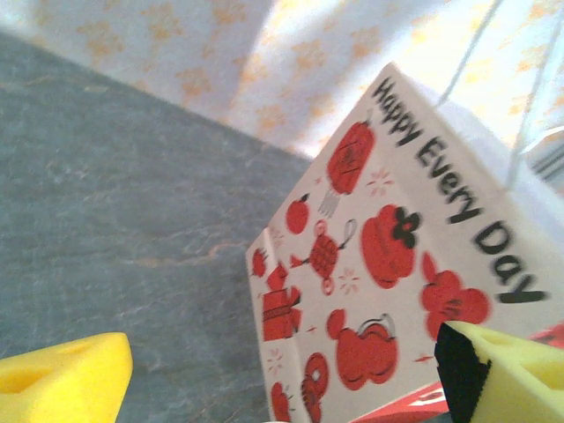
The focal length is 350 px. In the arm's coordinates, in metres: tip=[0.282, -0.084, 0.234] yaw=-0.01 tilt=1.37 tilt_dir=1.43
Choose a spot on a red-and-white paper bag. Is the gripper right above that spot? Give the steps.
Red-and-white paper bag: at (388, 264)
Going straight down, the gripper lands: below the image
Error right in the image ~ 0.109 m
Error up in the image ~ 0.108 m
Image right, in the arm's axes = (cos(yaw), sin(yaw)) = (cos(-0.01), sin(-0.01)) = (1.000, -0.010)
Image up, in the arm's axes = (-sin(yaw), cos(yaw)) = (0.010, 1.000)
Move = error right * image right + error up * image up = 0.109 * (1.000, -0.010) + 0.108 * (0.010, 1.000) = (0.110, 0.107) m
Target = tip + move = (0.282, -0.084) + (0.110, 0.107) = (0.392, 0.023) m
Distance to move = sqrt(0.110**2 + 0.107**2) = 0.153 m
Lined up (within 0.02 m)? 0.153 >= 0.02, so no
